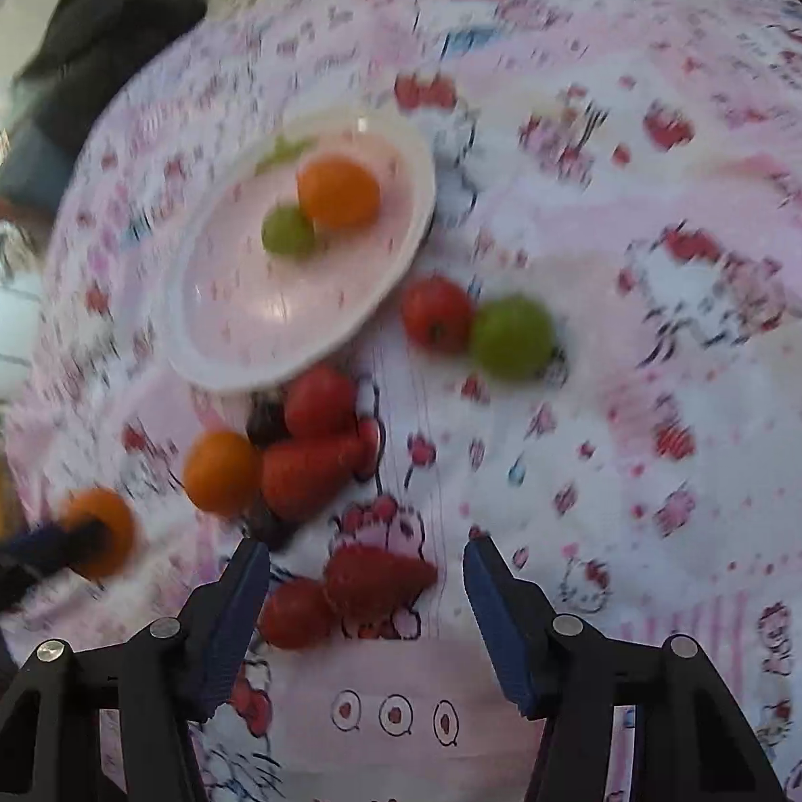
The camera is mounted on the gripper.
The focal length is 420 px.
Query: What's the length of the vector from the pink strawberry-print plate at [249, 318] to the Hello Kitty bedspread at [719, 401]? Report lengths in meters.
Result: About 0.243 meters.
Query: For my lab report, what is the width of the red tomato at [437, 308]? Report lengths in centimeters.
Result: About 2.8 centimeters.
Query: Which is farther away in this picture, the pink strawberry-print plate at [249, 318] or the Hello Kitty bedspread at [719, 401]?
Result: The pink strawberry-print plate.
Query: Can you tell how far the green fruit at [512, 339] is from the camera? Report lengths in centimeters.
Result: About 13.7 centimeters.
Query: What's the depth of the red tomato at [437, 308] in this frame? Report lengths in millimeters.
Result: About 149 millimeters.
